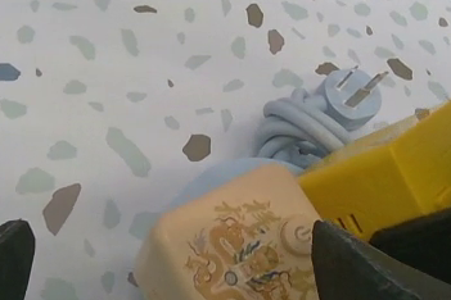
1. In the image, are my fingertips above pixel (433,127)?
no
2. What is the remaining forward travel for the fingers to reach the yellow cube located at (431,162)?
approximately 0.027 m
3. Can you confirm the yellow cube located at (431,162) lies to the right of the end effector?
yes
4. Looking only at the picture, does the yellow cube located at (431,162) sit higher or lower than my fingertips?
higher
